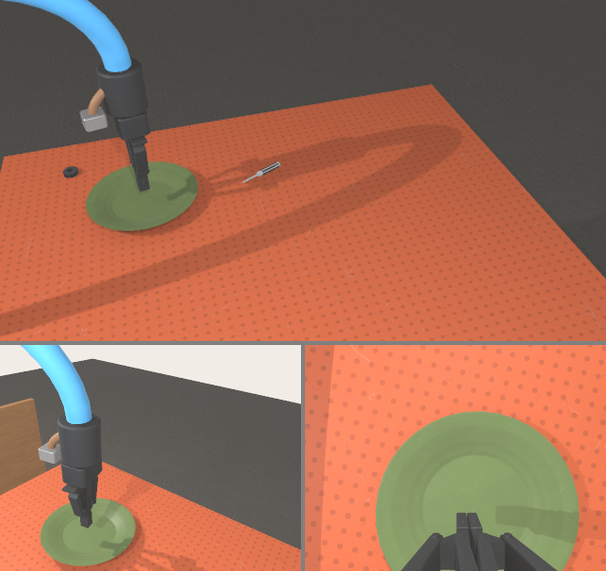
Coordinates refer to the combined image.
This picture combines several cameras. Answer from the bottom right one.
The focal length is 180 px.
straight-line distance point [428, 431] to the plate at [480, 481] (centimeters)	7.5
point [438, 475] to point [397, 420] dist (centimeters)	7.6
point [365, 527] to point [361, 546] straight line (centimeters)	2.1
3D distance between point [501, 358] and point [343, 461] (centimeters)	20.7
